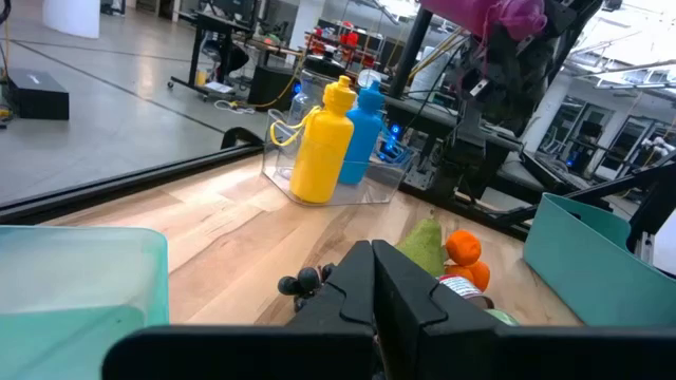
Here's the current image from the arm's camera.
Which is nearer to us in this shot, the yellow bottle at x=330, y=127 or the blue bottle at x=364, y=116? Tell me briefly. The nearer one is the yellow bottle.
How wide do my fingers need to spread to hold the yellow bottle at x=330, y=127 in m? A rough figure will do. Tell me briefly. About 0.07 m, judging by the image.
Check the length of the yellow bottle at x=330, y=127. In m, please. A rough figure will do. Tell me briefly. Looks like 0.19 m.
